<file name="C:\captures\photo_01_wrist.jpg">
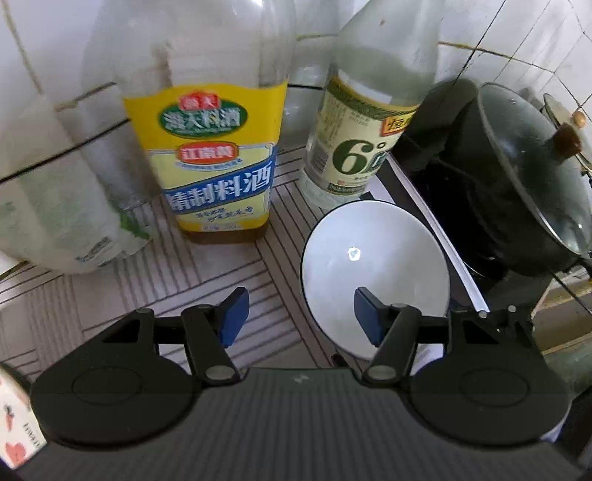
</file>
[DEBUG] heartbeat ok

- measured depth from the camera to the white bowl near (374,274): 236 mm
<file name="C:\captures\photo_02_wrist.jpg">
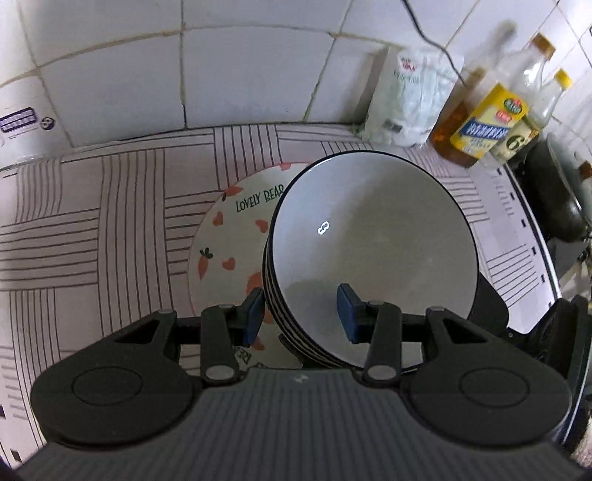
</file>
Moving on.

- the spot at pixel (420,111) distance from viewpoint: 286 mm
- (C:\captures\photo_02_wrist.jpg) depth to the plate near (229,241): 211 mm
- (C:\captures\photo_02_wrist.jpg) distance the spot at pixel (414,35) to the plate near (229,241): 287 mm
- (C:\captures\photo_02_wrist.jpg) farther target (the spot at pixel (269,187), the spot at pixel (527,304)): the spot at pixel (527,304)
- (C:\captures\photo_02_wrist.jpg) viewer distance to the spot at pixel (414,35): 226 mm
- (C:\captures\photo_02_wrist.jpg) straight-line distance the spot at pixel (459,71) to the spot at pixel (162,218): 398 mm
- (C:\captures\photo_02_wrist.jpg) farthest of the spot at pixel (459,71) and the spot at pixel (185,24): the spot at pixel (459,71)
